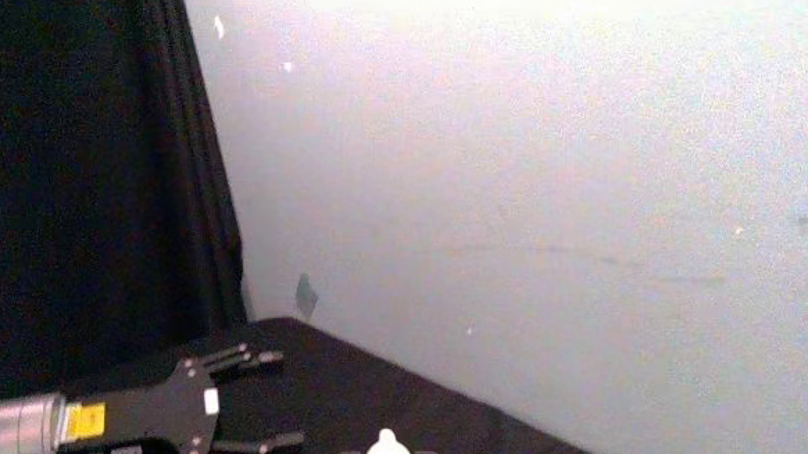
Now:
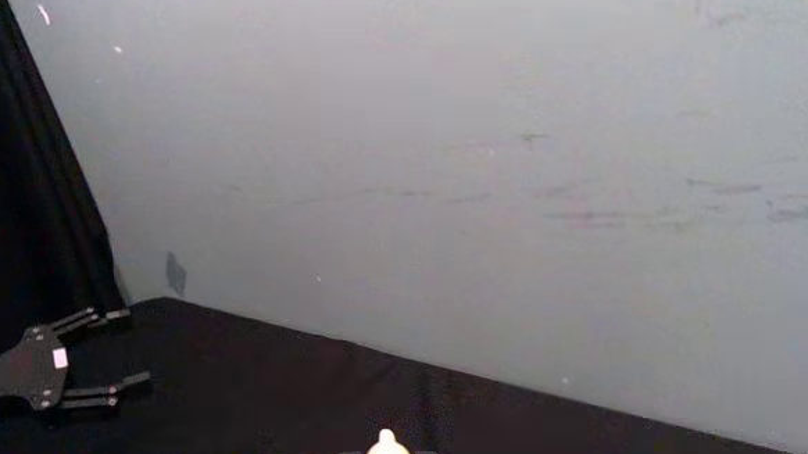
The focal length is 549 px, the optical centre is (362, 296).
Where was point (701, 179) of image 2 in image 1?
out of view
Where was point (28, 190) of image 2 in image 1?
[175, 193]
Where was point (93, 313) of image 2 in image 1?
[246, 351]
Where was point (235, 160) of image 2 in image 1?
[395, 192]
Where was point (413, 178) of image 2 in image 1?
[617, 244]
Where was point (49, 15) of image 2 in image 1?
[223, 27]
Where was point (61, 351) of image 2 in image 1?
[213, 394]
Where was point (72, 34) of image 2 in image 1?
[243, 46]
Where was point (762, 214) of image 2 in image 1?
out of view
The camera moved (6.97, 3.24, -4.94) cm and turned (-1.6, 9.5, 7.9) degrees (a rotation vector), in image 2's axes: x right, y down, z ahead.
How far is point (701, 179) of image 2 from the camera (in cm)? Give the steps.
Match in image 1: out of view, so can't triangulate
Depth ~ 33.9 cm
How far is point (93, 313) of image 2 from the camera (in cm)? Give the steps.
Match in image 1: (246, 351)
Lens distortion: small
With the camera's turn undone = (246, 351) rotated by (1.6, -9.5, -7.9) degrees = (156, 361)
Shift in x = 156 - 93 = 63 px
Pixels from centre = 156 - 362 = -206 px
Depth = (focal length * move right - pixels from centre * move ahead) / shift = (549 * 6.97 - (-206) * (-4.94)) / 63 = (3826.53 - 1017.64) / 63 = 2808.89 / 63 = 44.6 cm
